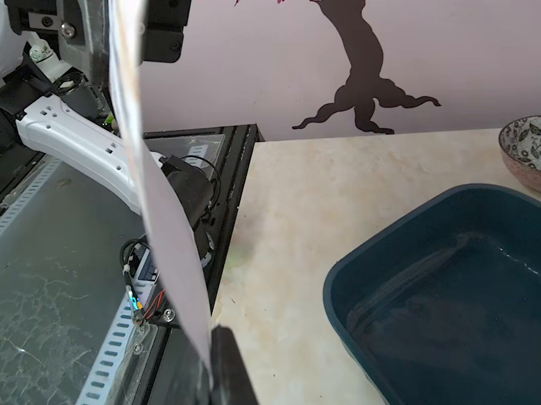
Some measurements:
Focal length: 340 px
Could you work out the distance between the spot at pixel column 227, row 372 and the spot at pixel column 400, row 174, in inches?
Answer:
About 20.7 in apart.
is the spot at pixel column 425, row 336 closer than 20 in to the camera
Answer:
Yes
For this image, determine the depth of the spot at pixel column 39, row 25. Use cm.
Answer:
Roughly 16.3 cm from the viewpoint.
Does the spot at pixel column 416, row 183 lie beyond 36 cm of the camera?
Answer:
Yes
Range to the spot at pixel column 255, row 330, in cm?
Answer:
Looks like 42.6 cm.
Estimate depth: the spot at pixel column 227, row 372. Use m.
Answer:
The spot at pixel column 227, row 372 sits about 0.078 m away.
